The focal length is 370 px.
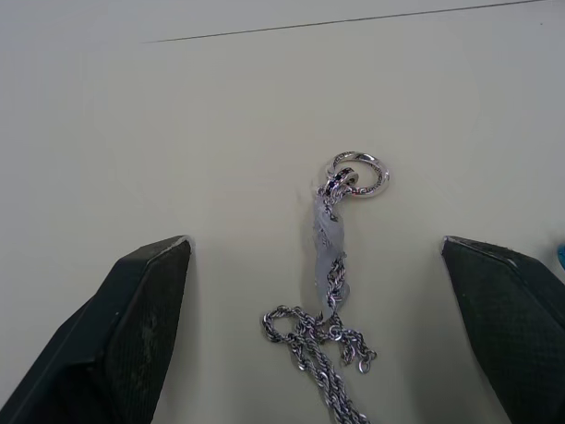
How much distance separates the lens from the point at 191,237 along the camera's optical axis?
4.24 inches

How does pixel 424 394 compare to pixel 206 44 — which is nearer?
pixel 424 394

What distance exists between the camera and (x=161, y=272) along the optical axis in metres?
0.079

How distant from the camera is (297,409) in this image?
83 mm

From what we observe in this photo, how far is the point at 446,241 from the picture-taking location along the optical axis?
3.96 inches

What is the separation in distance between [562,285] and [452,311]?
32 mm

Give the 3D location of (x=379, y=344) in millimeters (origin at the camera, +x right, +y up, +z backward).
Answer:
(24, -33, -90)

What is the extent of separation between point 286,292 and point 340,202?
32 millimetres

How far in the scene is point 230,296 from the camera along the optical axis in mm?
98

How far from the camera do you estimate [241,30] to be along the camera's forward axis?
0.550 feet

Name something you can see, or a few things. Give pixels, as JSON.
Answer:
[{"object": "chain", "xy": [333, 271]}]

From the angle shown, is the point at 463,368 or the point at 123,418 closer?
the point at 123,418

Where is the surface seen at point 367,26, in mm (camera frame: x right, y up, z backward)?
(39, 86, -167)

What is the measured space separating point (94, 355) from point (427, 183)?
0.101 m

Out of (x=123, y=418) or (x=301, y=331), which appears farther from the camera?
(x=301, y=331)

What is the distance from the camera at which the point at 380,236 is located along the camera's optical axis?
107 millimetres

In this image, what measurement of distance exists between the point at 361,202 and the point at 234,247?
0.041 m

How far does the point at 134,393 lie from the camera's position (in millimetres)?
63
